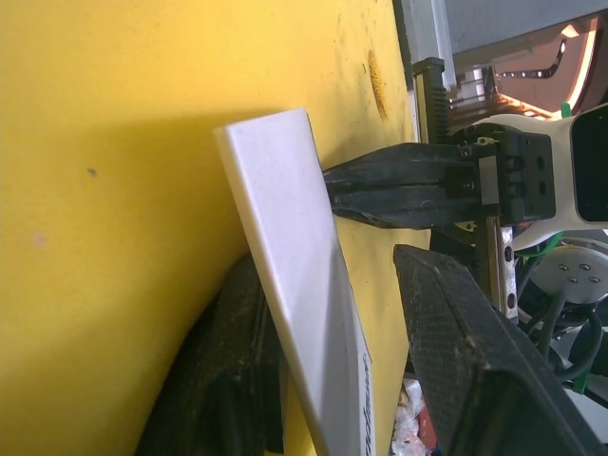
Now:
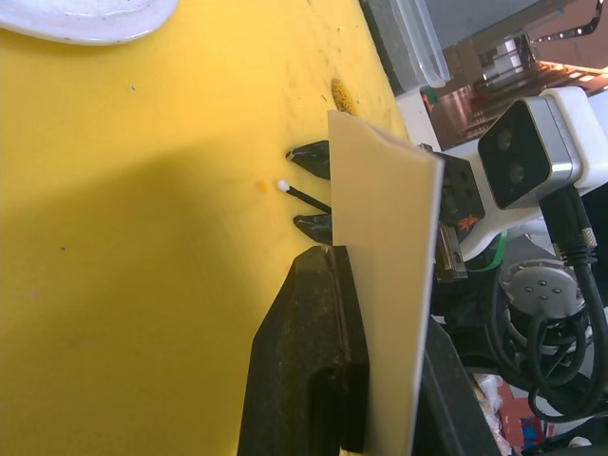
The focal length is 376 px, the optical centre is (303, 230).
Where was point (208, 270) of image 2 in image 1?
hidden
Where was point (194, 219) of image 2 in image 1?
hidden
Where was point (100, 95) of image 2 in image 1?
out of view
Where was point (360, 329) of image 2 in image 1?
on the gripper
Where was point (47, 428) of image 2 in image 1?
out of view
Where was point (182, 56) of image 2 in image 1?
out of view
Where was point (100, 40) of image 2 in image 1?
out of view
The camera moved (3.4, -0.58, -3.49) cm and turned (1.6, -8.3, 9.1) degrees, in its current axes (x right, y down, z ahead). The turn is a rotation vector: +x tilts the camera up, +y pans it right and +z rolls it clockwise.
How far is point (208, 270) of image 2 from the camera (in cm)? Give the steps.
Same point in image 1: hidden, so can't triangulate
Depth ≈ 11.9 cm
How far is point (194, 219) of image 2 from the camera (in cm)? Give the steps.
Same point in image 1: hidden, so can't triangulate
Depth ≈ 11.9 cm
